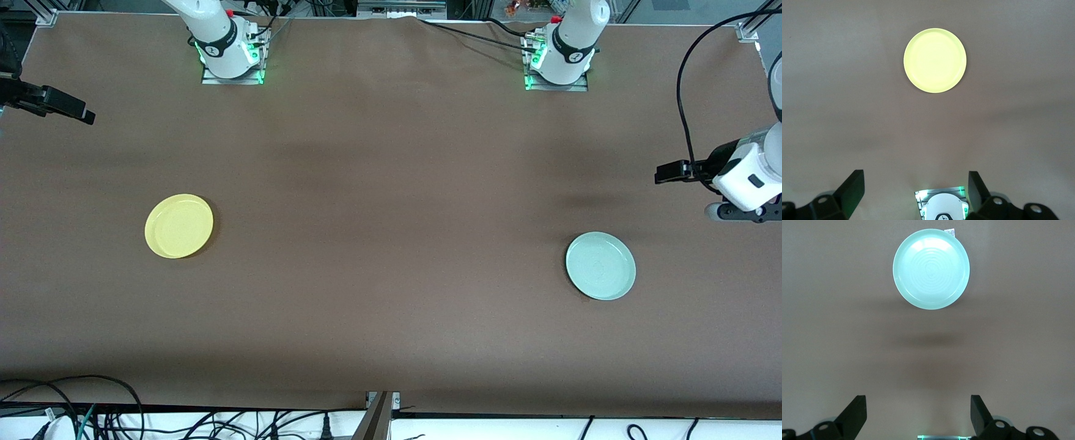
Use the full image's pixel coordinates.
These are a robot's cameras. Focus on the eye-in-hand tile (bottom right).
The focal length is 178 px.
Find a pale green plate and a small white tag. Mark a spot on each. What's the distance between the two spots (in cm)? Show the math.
Pale green plate: at (931, 269), depth ≈ 43.5 cm
Small white tag: at (949, 231), depth ≈ 40.7 cm
Gap in the image plane ≈ 9.0 cm
Depth gap = 43.5 − 40.7 = 2.8 cm
Straight-line distance = √(gap in the image plane² + depth gap²) = √(9.0² + 2.8²) = 9.4 cm
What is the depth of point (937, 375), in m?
0.539
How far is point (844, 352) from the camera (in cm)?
51.7
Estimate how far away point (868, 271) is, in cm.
43.9
